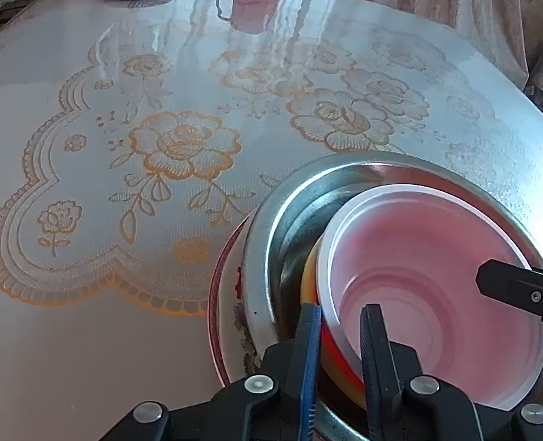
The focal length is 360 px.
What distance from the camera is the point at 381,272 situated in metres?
0.18

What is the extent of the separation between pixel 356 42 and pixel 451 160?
28.6 cm

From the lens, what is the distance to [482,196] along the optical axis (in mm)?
194

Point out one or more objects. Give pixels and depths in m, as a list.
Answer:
- white-and-pink plastic bowl [435, 279]: 0.178 m
- steel bowl [282, 220]: 0.156 m
- yellow bowl [310, 279]: 0.138 m
- floral plate [223, 326]: 0.150 m
- round table [46, 138]: 0.260 m

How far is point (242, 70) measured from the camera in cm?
37.8

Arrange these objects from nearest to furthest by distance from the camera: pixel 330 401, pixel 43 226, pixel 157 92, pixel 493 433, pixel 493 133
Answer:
pixel 493 433 < pixel 330 401 < pixel 43 226 < pixel 157 92 < pixel 493 133

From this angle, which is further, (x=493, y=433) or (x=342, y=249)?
(x=342, y=249)

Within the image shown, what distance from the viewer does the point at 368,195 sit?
0.526 feet

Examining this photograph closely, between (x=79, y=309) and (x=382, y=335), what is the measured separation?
0.540 feet

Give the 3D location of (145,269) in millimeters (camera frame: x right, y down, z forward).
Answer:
(-76, 28, 206)

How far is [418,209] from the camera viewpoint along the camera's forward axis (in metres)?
0.17

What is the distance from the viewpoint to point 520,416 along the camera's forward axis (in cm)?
5.6

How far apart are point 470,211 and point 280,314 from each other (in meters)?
0.11

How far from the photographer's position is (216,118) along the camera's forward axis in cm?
31.1

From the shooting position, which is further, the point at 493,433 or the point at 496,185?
the point at 496,185

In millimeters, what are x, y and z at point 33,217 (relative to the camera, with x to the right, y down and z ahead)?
(-166, -2, 211)

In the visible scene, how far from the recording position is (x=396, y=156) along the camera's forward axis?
0.652ft

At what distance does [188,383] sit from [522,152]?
48.3cm
